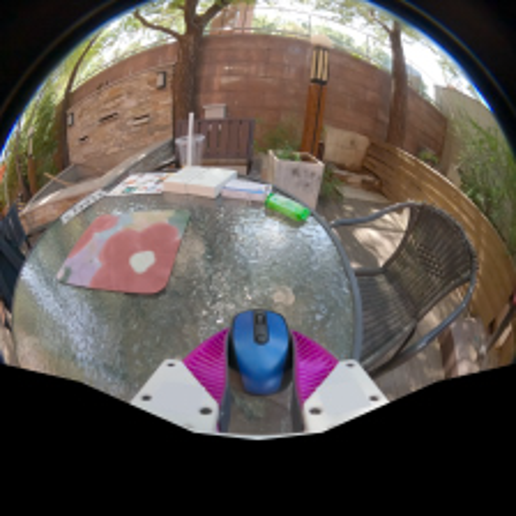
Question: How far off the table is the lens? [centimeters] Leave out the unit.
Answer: 20.3

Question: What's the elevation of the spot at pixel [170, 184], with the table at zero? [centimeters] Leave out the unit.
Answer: 2.0

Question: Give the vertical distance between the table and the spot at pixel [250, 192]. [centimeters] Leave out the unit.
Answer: 1.7

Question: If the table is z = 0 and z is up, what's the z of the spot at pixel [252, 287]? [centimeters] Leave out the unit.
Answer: 0.0

